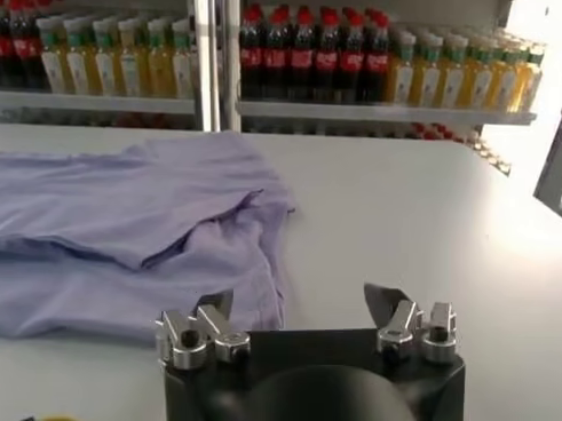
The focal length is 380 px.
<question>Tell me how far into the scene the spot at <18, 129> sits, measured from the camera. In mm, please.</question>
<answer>Roughly 600 mm.</answer>
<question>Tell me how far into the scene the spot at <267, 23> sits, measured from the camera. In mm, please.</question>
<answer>Roughly 1040 mm.</answer>
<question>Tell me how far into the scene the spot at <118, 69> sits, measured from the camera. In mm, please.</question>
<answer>Roughly 1079 mm.</answer>
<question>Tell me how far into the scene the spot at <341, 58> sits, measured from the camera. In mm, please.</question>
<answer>Roughly 1044 mm.</answer>
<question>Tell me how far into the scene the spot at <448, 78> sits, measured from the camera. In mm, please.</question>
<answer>Roughly 1046 mm.</answer>
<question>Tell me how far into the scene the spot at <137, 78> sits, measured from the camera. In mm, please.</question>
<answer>Roughly 1083 mm.</answer>
